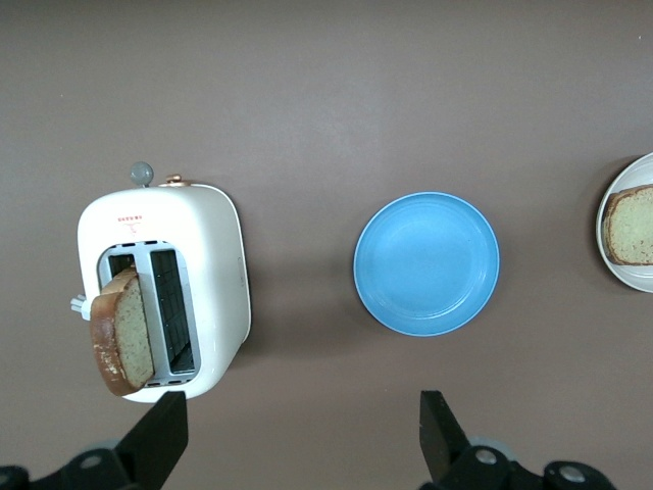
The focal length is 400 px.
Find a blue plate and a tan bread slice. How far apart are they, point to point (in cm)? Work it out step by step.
Blue plate: pixel (427, 250), depth ≈ 54.9 cm
Tan bread slice: pixel (118, 327), depth ≈ 34.2 cm
Offset across the image ≈ 32.5 cm
Depth offset = 54.9 − 34.2 = 20.7 cm
Straight-line distance = √(offset across the image² + depth offset²) = √(32.5² + 20.7²) = 38.5 cm
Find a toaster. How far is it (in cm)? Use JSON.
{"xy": [173, 230], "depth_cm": 38.1}
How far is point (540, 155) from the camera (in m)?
0.538
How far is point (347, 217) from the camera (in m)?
0.545
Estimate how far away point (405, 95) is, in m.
0.522
